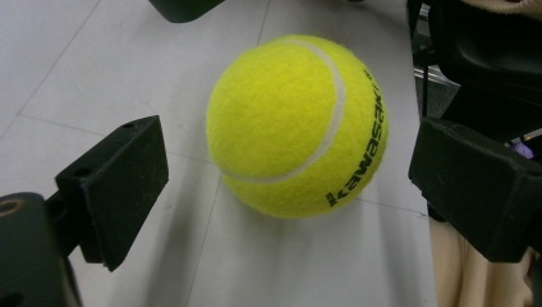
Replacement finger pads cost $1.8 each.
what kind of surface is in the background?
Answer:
Pale grey tiled floor
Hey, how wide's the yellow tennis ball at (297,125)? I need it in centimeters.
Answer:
6.0
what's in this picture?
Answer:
A yellow tennis ball with a white seam and dark lettering sits between the black jaws of a gripper, above a pale tiled floor.
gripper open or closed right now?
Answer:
The gripper is open.
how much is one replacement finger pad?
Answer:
$1.8
